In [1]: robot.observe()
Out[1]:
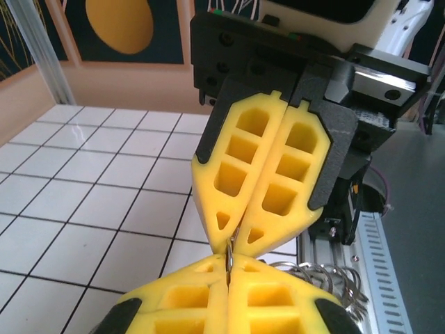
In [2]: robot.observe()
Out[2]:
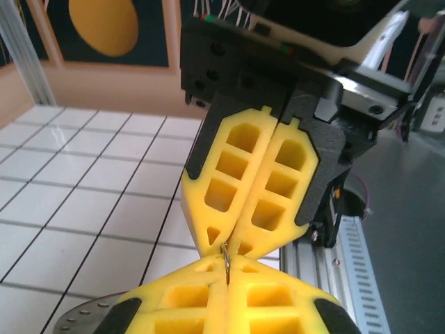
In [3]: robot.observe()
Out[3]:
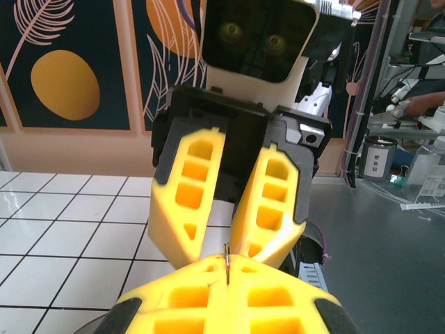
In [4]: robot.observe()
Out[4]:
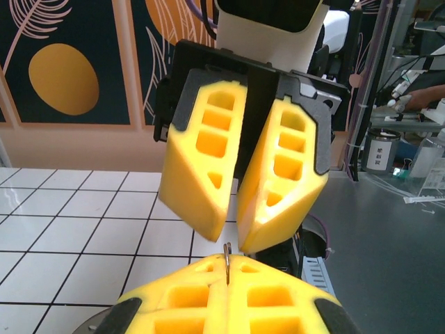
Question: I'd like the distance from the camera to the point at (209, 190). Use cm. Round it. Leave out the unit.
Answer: 9

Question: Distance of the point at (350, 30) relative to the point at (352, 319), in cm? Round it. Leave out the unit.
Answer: 46

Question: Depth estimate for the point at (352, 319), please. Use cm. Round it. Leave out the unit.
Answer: 40

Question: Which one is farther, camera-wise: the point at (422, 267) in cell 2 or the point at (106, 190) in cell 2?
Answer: point at (106, 190) in cell 2

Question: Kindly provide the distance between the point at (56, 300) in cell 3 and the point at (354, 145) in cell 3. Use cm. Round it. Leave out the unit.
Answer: 73

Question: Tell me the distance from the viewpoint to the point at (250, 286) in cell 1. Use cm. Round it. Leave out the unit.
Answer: 7

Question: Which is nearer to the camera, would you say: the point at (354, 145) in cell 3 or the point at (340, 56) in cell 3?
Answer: point at (340, 56) in cell 3

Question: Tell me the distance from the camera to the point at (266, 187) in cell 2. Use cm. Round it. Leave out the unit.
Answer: 11

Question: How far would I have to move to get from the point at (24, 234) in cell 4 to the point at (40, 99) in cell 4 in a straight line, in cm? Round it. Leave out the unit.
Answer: 38

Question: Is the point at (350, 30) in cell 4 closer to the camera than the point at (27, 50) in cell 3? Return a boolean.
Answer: True

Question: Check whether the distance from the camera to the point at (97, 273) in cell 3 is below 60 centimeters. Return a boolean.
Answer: True

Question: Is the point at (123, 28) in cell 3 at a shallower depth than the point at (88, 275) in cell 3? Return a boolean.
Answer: False

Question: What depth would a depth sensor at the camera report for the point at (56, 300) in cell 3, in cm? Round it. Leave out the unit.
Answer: 43

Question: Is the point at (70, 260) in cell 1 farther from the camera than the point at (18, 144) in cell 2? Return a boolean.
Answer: False

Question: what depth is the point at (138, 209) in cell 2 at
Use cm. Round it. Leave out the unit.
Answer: 50

